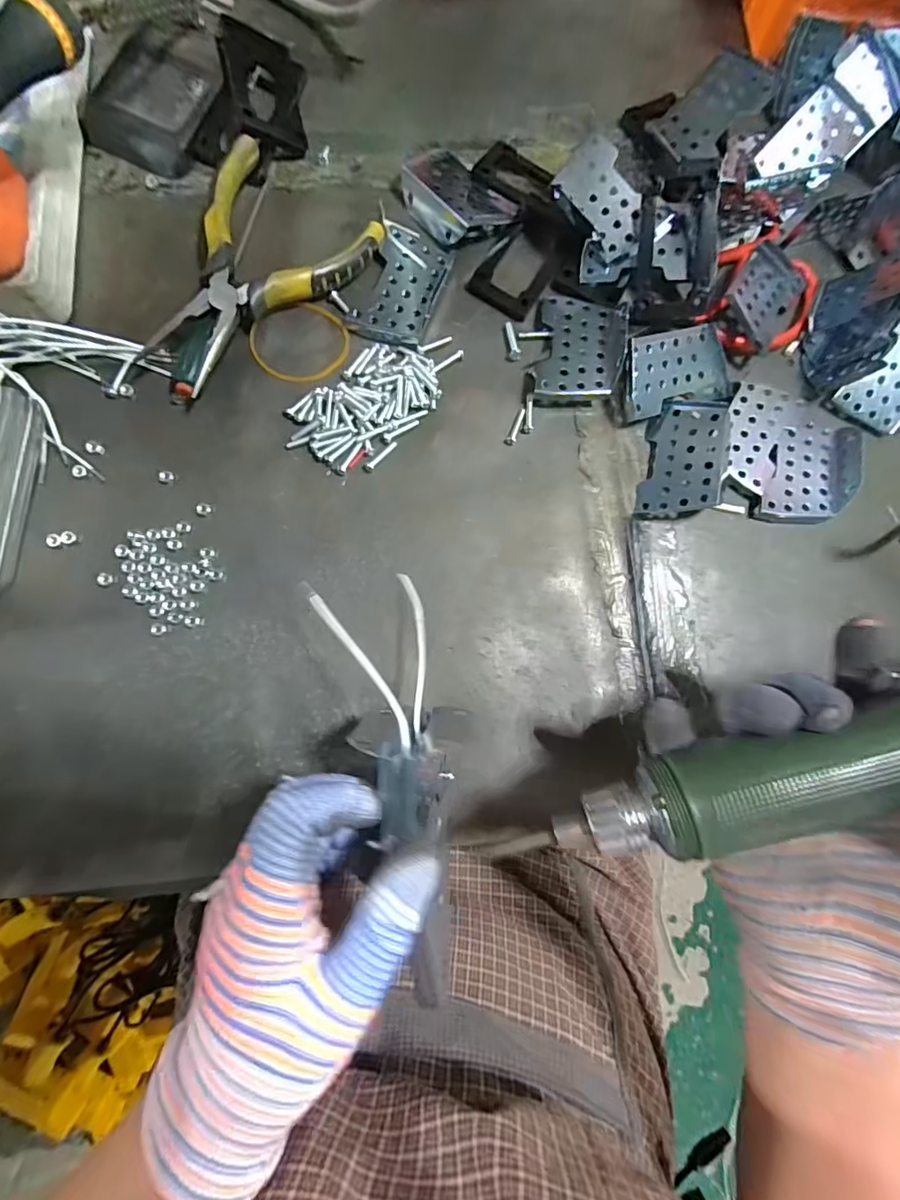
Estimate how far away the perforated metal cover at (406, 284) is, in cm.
30.9
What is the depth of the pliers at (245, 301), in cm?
29.4
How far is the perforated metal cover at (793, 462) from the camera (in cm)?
31.2
